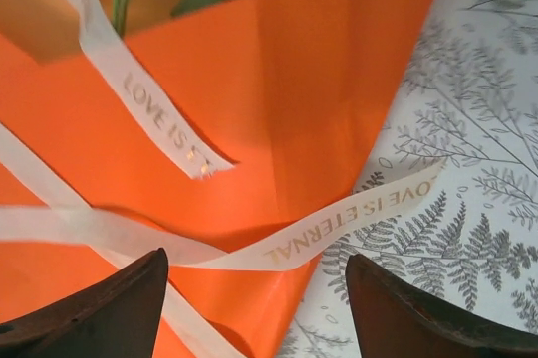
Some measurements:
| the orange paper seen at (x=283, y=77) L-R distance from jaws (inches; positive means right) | 0.5 |
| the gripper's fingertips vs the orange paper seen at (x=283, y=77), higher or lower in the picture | lower |
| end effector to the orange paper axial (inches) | 3.4 |
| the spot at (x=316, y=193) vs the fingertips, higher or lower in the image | higher |
